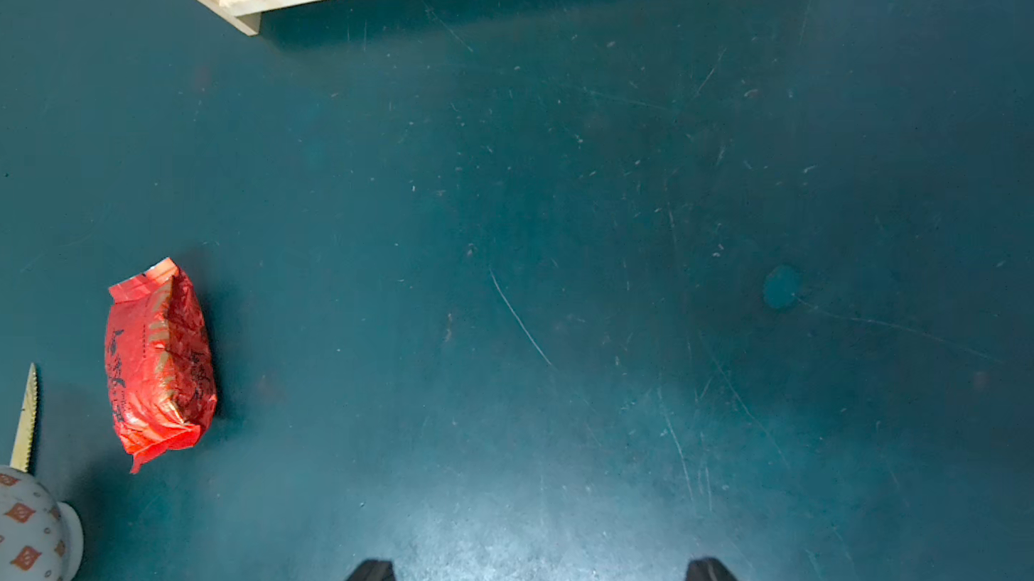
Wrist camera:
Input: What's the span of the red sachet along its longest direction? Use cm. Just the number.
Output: 9.2
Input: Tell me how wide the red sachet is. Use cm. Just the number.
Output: 5.3
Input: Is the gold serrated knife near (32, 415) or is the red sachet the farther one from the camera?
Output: gold serrated knife
